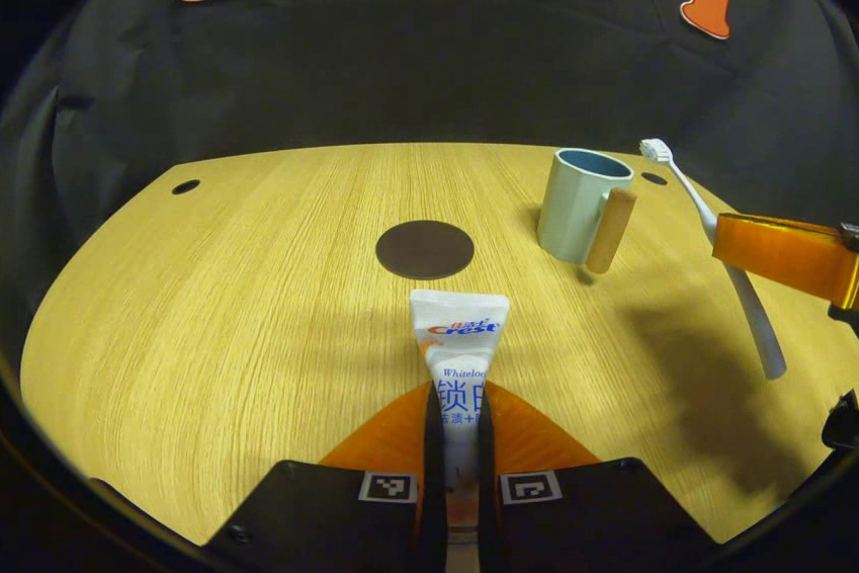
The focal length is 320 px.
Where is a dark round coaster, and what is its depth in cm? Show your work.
Location: (426, 246)
Edge pixels: (375, 250), (473, 250)
Apparent size = 473 - 375 = 98 px
Actual size ~ 9.1 cm
Depth = focal length * actual size / apparent size = 320 * 9.1 / 98 = 29.7 cm
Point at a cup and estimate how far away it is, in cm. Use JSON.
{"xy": [588, 206], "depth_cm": 24.4}
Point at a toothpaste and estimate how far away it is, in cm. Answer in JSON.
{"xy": [457, 319], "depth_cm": 14.1}
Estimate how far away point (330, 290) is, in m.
0.25
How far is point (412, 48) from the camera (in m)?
0.38
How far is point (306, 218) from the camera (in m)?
0.33
